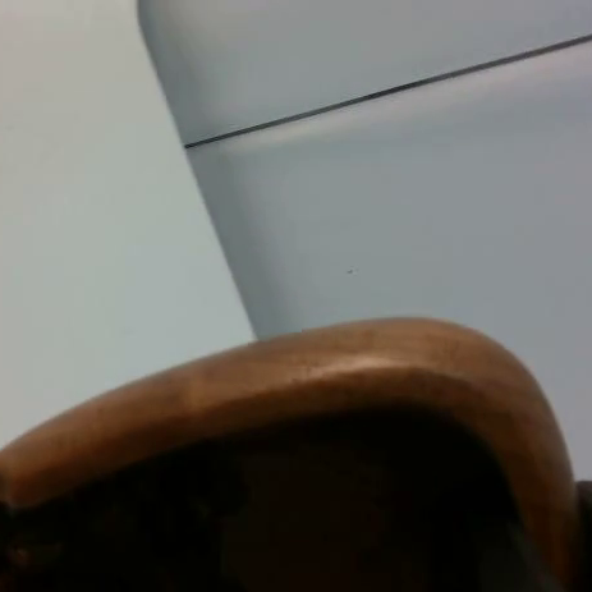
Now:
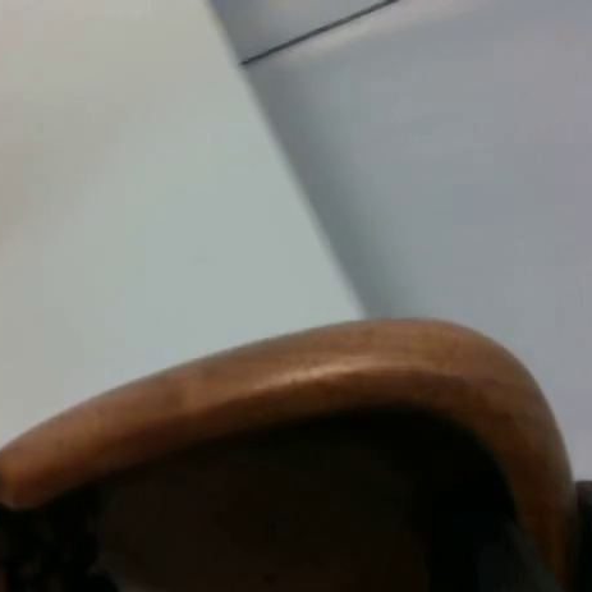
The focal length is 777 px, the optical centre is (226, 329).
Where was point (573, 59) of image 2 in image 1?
[474, 184]
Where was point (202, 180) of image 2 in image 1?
[131, 258]
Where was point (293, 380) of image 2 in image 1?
moved
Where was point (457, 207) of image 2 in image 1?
[364, 302]
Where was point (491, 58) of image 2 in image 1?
[403, 174]
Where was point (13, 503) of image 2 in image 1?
on the gripper
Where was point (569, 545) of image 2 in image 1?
on the gripper
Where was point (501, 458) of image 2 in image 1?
on the gripper
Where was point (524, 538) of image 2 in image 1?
on the gripper
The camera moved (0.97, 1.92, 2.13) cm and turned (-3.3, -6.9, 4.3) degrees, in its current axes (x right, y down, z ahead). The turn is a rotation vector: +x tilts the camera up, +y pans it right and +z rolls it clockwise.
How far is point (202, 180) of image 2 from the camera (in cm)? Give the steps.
Same point in image 1: (131, 258)
Lens distortion: small
Corrected for the turn = (131, 258) rotated by (3.3, 6.9, -4.3) degrees = (218, 217)
Disparity in y = 217 − 180 = 37 px
Pixels from centre = 217 − 329 = -112 px
Depth = (focal length × move down − pixels from centre × move ahead) ÷ disparity = (777 × 1.92 − (-112) × 2.13) ÷ 37 = (1491.84 − (-238.56)) ÷ 37 = 1730.4 ÷ 37 = 46.8 cm
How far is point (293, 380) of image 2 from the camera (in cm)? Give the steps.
Same point in image 1: it moved, so can't triangulate
Depth by eye ≈ 10.3 cm
